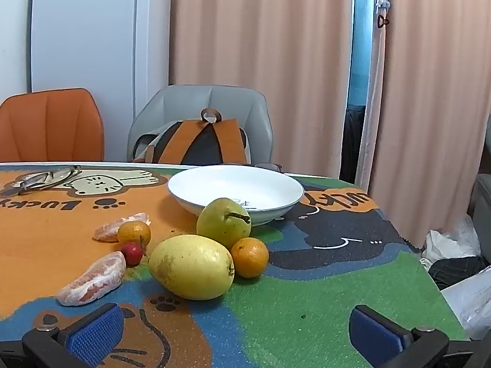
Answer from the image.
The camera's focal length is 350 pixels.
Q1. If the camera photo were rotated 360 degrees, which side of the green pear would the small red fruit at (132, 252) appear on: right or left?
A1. left

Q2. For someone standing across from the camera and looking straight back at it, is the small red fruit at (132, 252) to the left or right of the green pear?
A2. right

